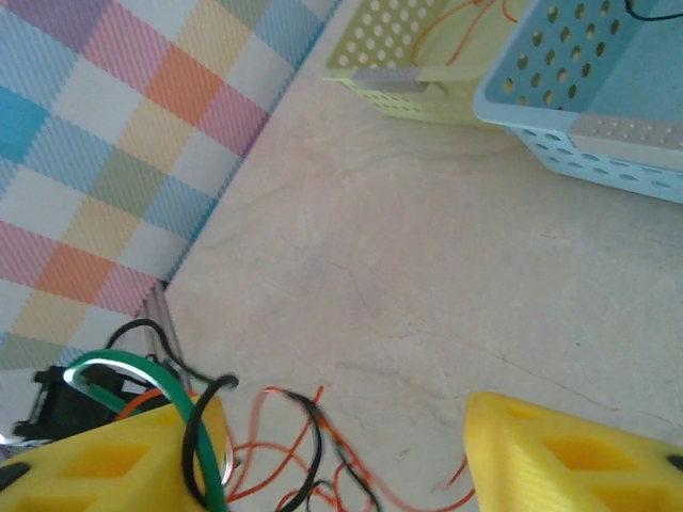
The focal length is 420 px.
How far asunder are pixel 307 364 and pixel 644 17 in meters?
0.342

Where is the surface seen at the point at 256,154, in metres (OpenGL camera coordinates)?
(-0.122, 0.158, -0.640)

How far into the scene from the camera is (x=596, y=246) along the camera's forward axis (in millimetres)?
234

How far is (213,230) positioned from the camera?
643 mm

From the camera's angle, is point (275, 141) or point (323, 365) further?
point (275, 141)

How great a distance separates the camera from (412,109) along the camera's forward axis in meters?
0.363

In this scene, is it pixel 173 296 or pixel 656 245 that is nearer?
pixel 656 245

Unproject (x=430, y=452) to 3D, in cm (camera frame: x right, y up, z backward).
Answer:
(5.8, -12.0, -25.7)

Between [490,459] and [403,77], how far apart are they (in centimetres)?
26.5

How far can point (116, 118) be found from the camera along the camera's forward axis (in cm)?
61.1

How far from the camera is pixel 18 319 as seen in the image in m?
0.657

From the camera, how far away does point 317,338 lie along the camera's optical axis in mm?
374

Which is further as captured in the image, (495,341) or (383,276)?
(383,276)

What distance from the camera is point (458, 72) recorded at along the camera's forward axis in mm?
248

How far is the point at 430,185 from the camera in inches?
13.67

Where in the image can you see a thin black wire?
(190,449)

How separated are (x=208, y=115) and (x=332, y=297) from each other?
1.445 feet

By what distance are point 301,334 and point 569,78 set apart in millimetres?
287
